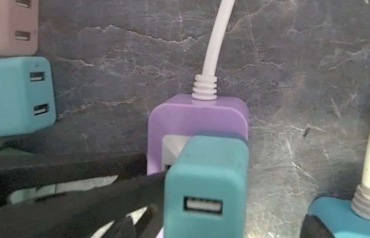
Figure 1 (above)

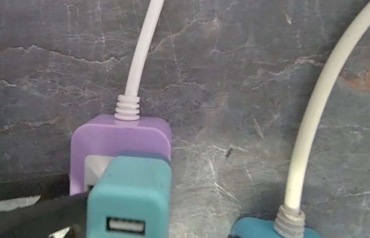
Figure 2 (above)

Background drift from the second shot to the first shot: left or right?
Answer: Right.
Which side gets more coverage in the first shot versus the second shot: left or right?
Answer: Left.
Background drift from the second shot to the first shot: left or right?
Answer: Right.
